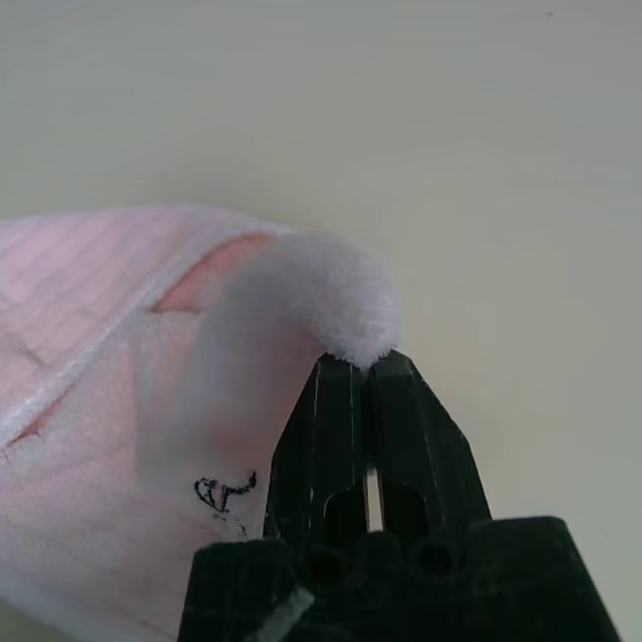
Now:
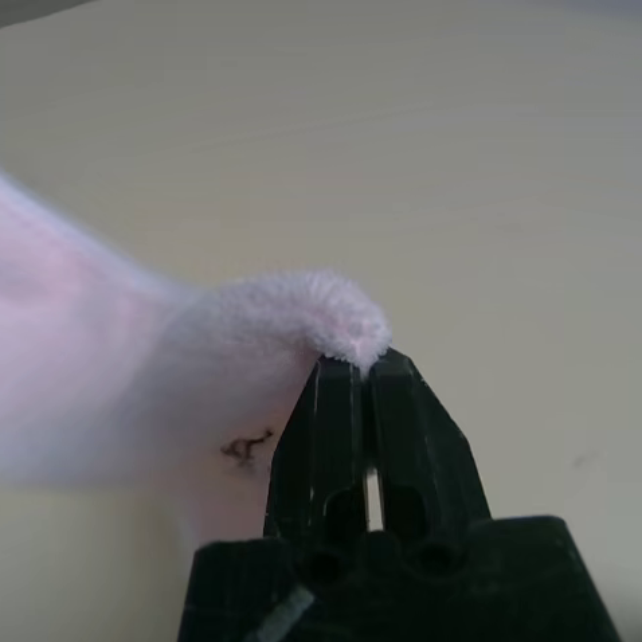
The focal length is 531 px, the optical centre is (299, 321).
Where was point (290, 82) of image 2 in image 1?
out of view
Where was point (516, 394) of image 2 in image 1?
[637, 287]
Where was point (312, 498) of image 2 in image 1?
on the gripper
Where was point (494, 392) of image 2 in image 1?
[608, 284]
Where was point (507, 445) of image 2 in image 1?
[619, 354]
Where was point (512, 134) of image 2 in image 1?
out of view
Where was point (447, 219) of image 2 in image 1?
[559, 45]
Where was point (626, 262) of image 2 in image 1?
out of view
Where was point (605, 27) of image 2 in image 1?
out of view
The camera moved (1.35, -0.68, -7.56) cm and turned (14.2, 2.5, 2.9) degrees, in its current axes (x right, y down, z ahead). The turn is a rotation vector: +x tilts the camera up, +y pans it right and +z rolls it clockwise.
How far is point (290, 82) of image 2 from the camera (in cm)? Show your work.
Match in image 1: out of view, so can't triangulate
Depth ~ 52.2 cm
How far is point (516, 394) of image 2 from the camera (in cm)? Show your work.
Match in image 1: (637, 287)
Lens distortion: small
Corrected for the turn = (637, 287) rotated by (-14.2, -2.5, -2.9) degrees = (610, 402)
Disparity in x = 610 - 516 = 94 px
Pixels from centre = 610 - 299 = 311 px
Depth = (focal length * move right - pixels from centre * move ahead) / disparity = (531 * 1.35 - 311 * (-7.56)) / 94 = (716.85 - (-2351.16)) / 94 = 3068.01 / 94 = 32.6 cm
